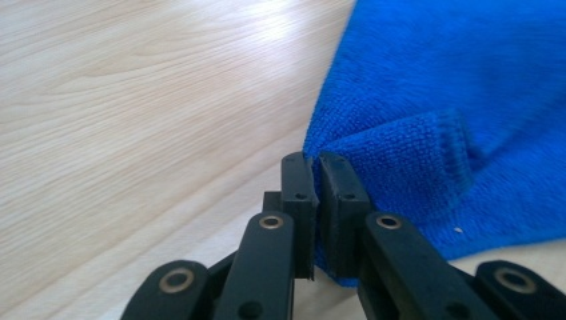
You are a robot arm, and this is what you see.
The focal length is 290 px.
| nearest pick (point (295, 183), point (192, 72)) | Point (295, 183) |
| nearer to lens (the blue cloth at pixel (427, 134) / point (46, 47)) | The blue cloth at pixel (427, 134) |
| sensor-to-point (180, 23) distance | 0.188 meters |
| depth reading for point (351, 194) | 0.078 meters |
